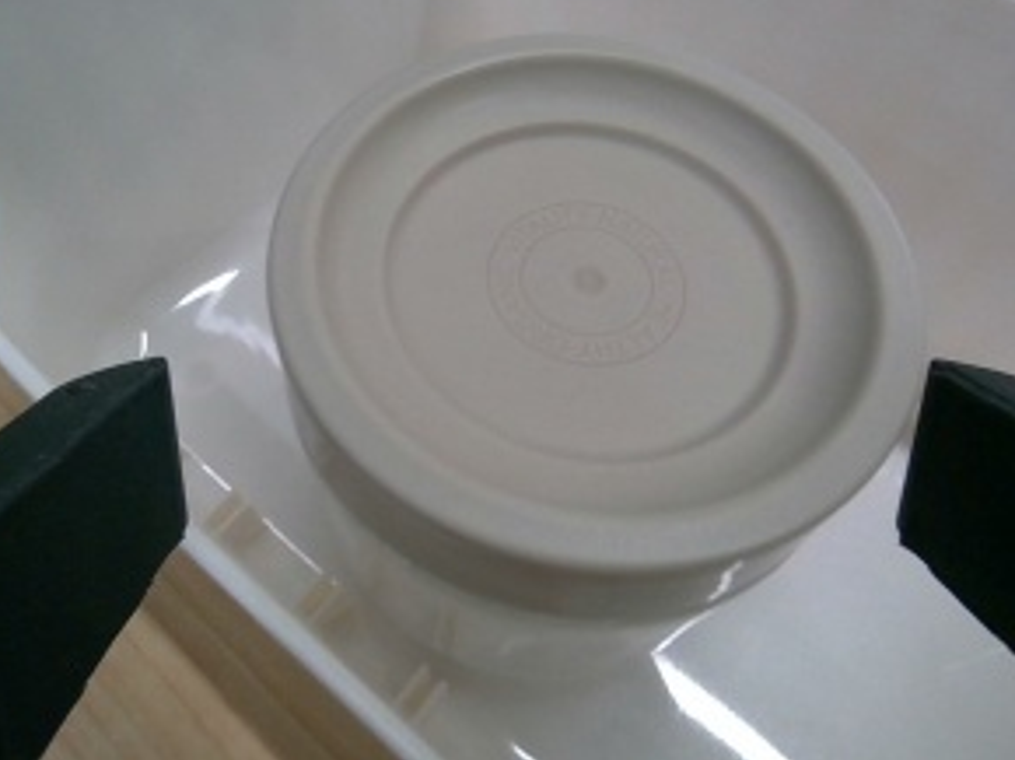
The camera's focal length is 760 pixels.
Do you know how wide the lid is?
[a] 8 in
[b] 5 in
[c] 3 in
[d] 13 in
[c]
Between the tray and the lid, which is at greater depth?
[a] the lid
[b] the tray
[b]
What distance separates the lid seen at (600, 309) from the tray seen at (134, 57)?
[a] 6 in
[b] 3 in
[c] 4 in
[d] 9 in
[c]
